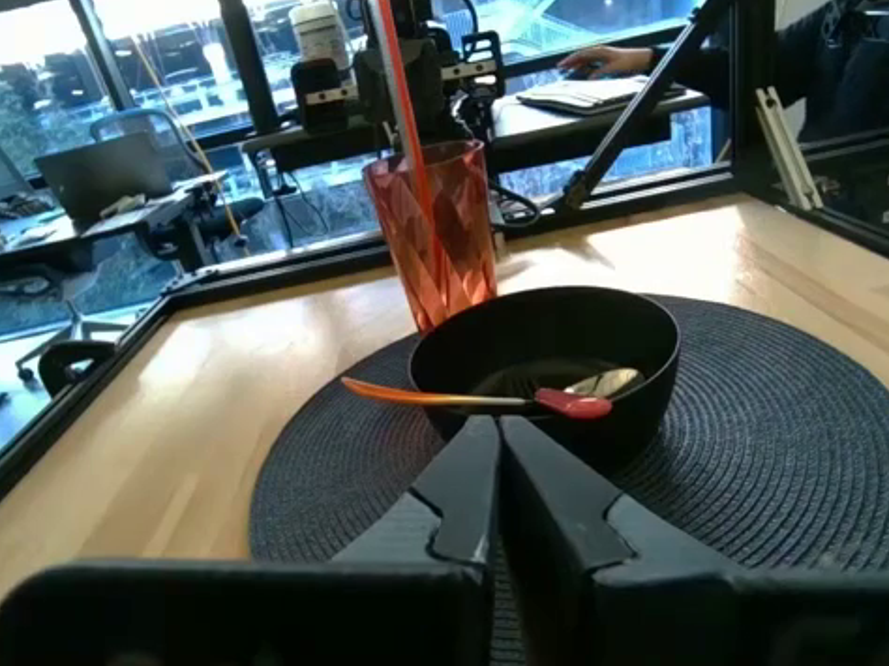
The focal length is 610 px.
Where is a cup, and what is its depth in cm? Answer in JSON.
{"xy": [441, 246], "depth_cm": 43.6}
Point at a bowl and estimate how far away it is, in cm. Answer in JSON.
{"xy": [533, 340], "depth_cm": 44.1}
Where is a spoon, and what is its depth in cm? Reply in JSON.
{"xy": [582, 404], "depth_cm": 29.4}
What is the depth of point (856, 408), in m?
0.33
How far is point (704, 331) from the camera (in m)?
0.45
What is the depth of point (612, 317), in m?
0.41
